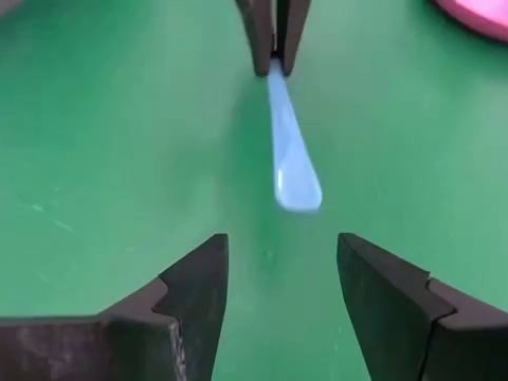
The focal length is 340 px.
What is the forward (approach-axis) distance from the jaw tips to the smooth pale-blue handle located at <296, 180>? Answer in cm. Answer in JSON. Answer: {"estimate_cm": 5.0}
